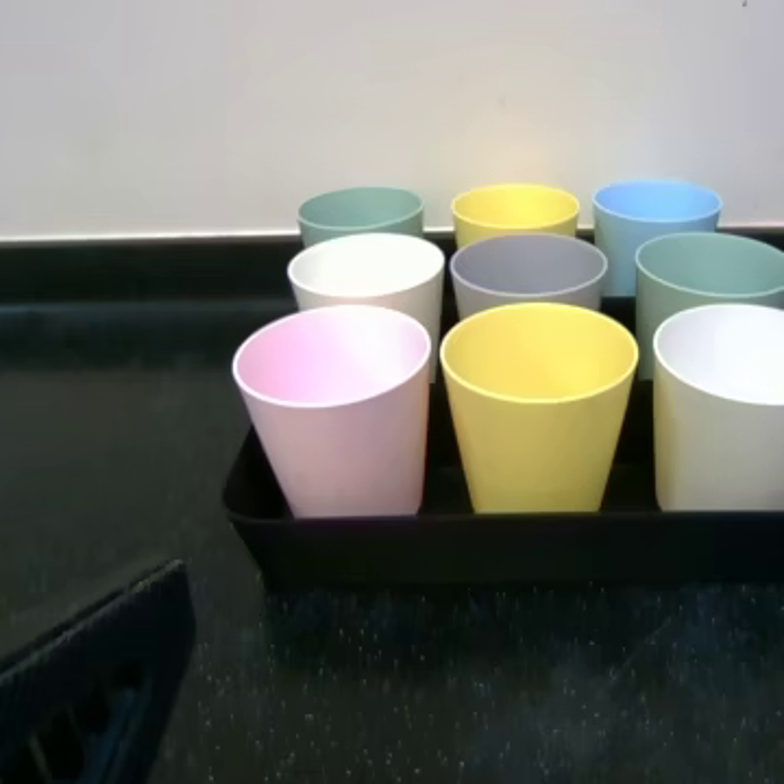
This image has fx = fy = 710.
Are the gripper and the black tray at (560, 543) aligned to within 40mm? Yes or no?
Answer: No.
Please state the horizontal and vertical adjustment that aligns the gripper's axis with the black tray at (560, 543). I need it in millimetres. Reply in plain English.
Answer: The alignment correction needed for the black tray at (560, 543) in gripper coordinates is 18mm to the right and 100mm down.
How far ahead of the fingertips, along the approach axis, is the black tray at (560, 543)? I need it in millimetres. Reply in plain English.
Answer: Counting only the direction the gripper points, the black tray at (560, 543) is ahead of the jaw tips by 151mm.
